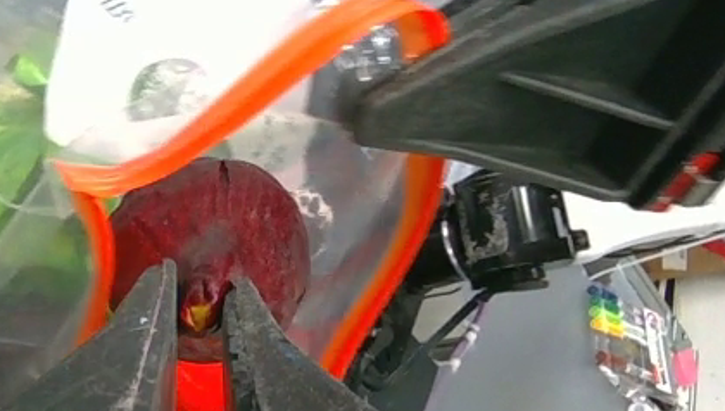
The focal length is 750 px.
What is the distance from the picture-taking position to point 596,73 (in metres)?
0.196

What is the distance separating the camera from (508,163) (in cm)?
20.0

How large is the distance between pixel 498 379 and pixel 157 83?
0.600 meters

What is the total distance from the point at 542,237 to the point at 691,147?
1.101 feet

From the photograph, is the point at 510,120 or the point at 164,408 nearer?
the point at 164,408

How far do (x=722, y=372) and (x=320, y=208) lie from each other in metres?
3.041

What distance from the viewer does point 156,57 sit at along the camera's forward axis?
16.7cm

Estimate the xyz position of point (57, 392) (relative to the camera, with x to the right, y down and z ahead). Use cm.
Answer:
(-3.5, 2.2, 8.1)

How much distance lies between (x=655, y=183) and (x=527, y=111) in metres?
0.041

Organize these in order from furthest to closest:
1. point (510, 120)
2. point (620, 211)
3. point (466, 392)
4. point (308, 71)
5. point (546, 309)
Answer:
point (546, 309)
point (466, 392)
point (620, 211)
point (510, 120)
point (308, 71)

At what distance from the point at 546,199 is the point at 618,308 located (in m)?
0.424

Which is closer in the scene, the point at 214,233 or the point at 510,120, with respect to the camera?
the point at 214,233

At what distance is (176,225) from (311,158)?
0.040 meters

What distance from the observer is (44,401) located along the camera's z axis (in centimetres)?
7.8

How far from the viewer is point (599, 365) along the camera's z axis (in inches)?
33.86

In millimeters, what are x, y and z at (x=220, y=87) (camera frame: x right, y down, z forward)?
(-31, -26, 160)

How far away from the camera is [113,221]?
0.508 ft

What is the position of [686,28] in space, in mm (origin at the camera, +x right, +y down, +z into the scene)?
(76, -43, 196)

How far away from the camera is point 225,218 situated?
16.3 cm

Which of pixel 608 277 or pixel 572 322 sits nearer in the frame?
pixel 572 322

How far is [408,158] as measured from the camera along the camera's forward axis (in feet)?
0.671

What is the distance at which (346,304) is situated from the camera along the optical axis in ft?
0.705

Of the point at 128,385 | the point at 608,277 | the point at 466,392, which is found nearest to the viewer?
the point at 128,385
